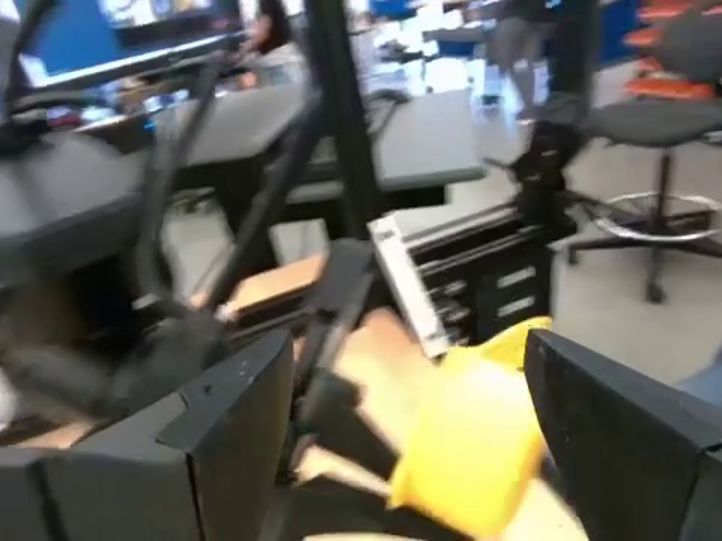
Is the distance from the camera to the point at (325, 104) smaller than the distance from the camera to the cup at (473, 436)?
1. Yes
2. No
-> 2. No
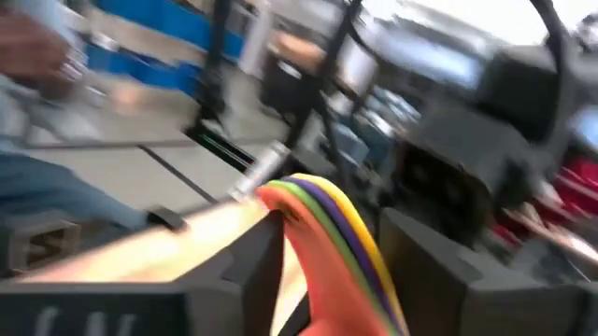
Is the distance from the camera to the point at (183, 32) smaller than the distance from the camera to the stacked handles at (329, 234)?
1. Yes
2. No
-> 2. No
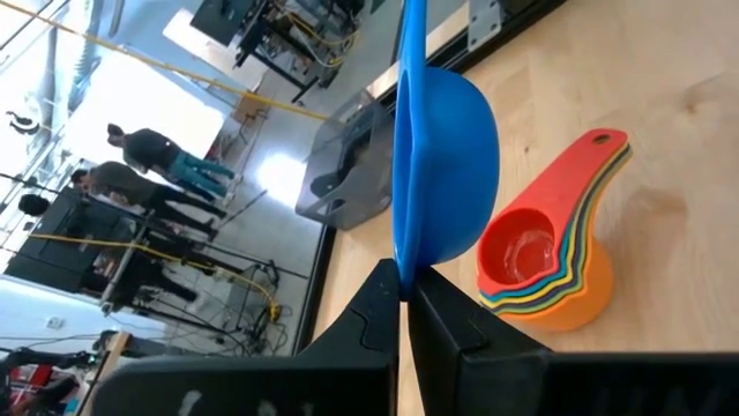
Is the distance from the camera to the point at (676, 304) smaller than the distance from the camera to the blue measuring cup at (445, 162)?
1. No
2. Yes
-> 1. No
